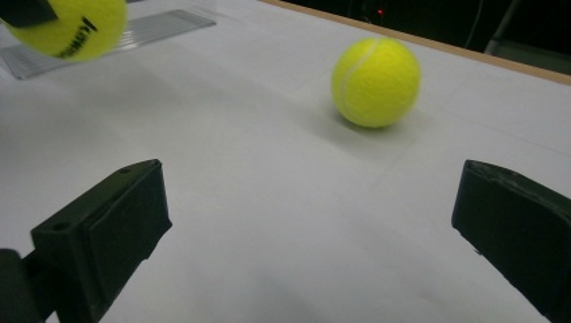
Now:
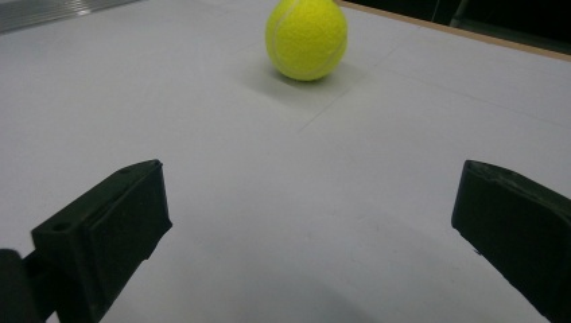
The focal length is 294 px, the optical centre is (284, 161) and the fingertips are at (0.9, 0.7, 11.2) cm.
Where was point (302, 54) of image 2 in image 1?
[374, 104]
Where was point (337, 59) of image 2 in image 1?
[408, 108]
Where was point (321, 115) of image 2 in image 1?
[390, 168]
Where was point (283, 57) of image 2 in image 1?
[352, 105]
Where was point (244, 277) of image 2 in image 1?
out of view
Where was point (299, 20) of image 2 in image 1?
[374, 70]
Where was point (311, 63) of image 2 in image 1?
[383, 113]
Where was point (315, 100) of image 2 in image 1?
[383, 150]
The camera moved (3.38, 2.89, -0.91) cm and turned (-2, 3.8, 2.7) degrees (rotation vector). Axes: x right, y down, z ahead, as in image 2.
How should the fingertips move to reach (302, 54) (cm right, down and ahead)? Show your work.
Same point in image 1: (374, 104)
Lens distortion: small
Without the rotation = (374, 104) rotated by (2, -3.8, -2.7) degrees = (351, 91)
Disparity in x = 351 - 302 = 49 px
Pixels from centre = 351 - 284 = 67 px
Depth = (focal length · move right - pixels from centre · move ahead) / disparity = (294 · 3.38 - 67 · (-0.91)) / 49 = (993.72 - (-60.97)) / 49 = 1054.69 / 49 = 21.5 cm
Right of the camera = (x - centre x) · depth / focal length = (302 - 284) · 21.5 / 294 = 1.3 cm
Down from the camera = (y - centre y) · depth / focal length = (54 - 161) · 21.5 / 294 = -7.8 cm
Offset = (right, down, depth) - fingertips = (1.3, -7.8, 21.5) - (0.9, 0.7, 11.2) = (0.4, -8.5, 10.3) cm
Would closing now pinch that exact spot? no
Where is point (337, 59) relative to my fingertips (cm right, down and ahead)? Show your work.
Same point in image 1: (408, 108)
Lens distortion: small
Without the rotation = (408, 108) rotated by (2, -3.8, -2.7) degrees = (384, 94)
Disparity in x = 384 - 337 = 47 px
Pixels from centre = 384 - 284 = 100 px
Depth = (focal length · move right - pixels from centre · move ahead) / disparity = (294 · 3.38 - 100 · (-0.91)) / 47 = (993.72 - (-91)) / 47 = 1084.72 / 47 = 23.1 cm
Right of the camera = (x - centre x) · depth / focal length = (337 - 284) · 23.1 / 294 = 4.2 cm
Down from the camera = (y - centre y) · depth / focal length = (59 - 161) · 23.1 / 294 = -8.0 cm
Offset = (right, down, depth) - fingertips = (4.2, -8.0, 23.1) - (0.9, 0.7, 11.2) = (3.3, -8.7, 11.9) cm
Would closing now pinch that exact spot? no
